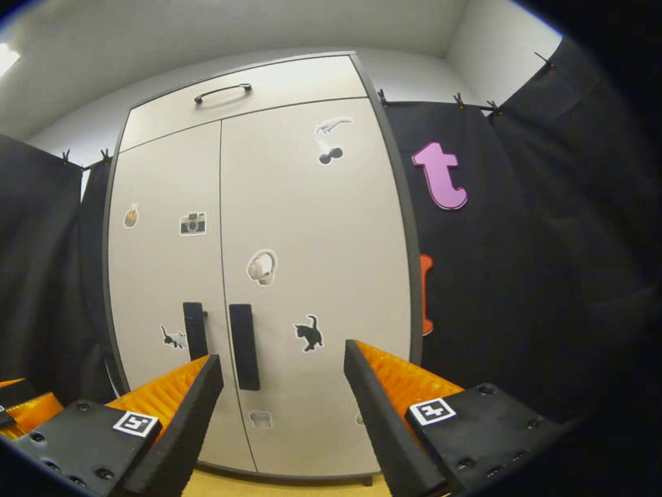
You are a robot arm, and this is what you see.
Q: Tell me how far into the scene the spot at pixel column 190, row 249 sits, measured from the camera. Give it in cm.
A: The camera is 34.3 cm from the spot at pixel column 190, row 249.
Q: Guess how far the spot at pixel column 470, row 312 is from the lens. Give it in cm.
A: It's roughly 65.8 cm from the lens.
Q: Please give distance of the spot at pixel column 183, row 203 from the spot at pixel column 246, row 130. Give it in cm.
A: 16.7 cm or so.
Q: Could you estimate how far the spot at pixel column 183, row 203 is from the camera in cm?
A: Close to 34.9 cm.
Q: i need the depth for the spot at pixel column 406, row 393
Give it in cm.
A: About 10.3 cm from the camera.
